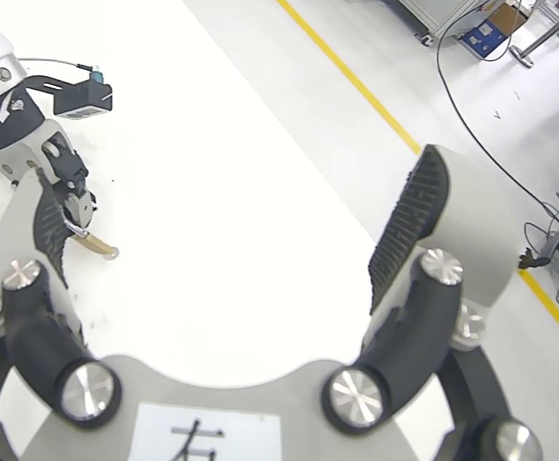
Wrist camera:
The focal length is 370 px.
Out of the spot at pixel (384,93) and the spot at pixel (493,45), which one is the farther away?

spot at pixel (493,45)

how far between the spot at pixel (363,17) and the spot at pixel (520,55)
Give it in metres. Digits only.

2.13

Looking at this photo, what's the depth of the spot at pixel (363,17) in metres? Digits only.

2.72

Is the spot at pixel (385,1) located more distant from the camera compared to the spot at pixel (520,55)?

No.

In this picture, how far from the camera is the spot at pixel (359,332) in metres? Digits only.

0.56

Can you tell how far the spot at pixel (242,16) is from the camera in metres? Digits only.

2.02

